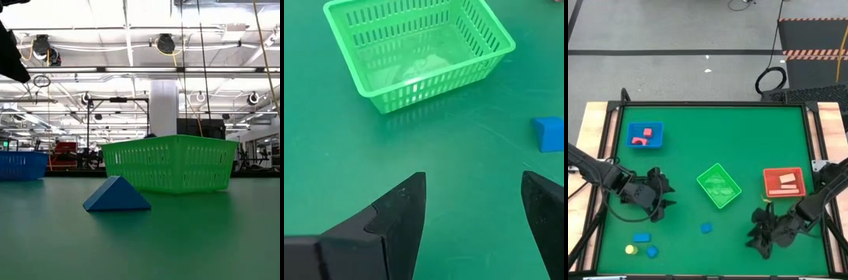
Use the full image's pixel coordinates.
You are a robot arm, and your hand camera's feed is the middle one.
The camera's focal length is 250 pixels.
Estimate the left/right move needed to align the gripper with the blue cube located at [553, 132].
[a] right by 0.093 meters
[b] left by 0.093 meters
[a]
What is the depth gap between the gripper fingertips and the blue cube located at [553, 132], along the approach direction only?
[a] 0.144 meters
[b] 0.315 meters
[a]
